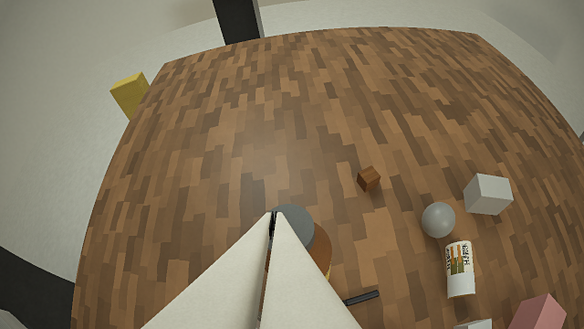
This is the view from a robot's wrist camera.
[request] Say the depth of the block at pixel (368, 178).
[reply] 11.1 inches.
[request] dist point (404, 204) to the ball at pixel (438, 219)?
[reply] 2.4 inches.
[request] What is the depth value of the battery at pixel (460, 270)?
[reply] 7.4 inches.
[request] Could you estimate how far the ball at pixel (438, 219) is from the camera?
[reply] 8.6 inches.
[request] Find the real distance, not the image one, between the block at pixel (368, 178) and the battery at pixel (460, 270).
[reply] 6.2 inches.
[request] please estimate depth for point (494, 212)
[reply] 9.3 inches.
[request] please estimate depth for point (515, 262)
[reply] 7.7 inches.
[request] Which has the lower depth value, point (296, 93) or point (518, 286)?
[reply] Point (518, 286).
